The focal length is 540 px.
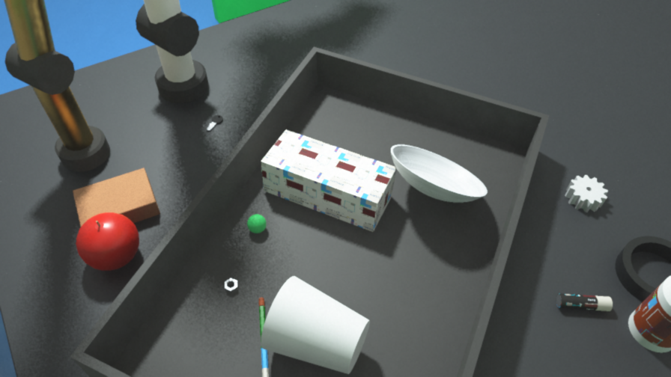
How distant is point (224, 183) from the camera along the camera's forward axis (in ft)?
2.481

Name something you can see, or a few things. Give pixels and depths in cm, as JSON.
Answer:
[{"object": "cup", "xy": [314, 328], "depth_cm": 59.0}, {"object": "bowl", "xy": [436, 174], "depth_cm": 81.7}, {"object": "battery", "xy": [584, 302], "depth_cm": 68.6}, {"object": "nut", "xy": [228, 283], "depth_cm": 70.9}]

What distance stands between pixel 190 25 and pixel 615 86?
0.755m

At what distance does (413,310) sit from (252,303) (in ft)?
0.685

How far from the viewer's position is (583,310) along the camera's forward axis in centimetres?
69.8

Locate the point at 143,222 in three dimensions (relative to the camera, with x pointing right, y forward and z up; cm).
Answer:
(-27.9, 77.8, -4.9)

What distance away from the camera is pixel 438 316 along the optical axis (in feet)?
2.254

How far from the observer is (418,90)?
0.880 meters

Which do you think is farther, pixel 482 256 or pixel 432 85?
pixel 432 85

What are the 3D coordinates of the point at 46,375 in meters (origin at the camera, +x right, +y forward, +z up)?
(-0.344, 0.638, -0.222)

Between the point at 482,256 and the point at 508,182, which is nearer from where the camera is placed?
the point at 482,256

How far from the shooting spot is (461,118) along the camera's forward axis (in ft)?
2.898

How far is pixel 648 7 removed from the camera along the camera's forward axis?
1.138 m

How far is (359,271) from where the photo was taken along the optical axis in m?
0.727

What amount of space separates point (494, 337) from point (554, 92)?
1.652ft

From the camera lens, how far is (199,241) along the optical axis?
2.448ft

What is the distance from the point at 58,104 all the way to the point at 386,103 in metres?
0.509

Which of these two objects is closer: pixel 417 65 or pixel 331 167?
pixel 331 167
